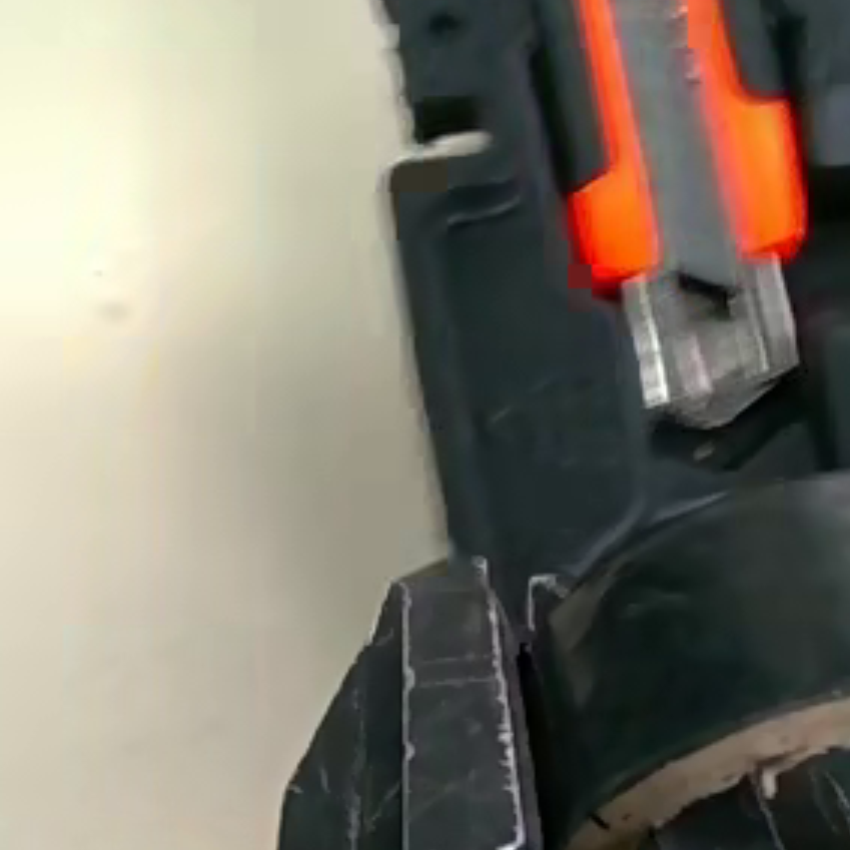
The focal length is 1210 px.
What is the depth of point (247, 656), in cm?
16.4
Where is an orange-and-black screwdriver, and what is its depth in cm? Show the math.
Pixel: (671, 112)
Opposite edges: (559, 151), (786, 95)
Span in the image = sqrt((786 - 559)^2 + (151 - 95)^2) = 234 px
Physical span ≈ 3.0 cm
Distance = focal length * physical span / span in the image = 1210 * 3.0 / 234 = 15.5 cm
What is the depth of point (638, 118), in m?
0.152
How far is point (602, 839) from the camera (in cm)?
6.8
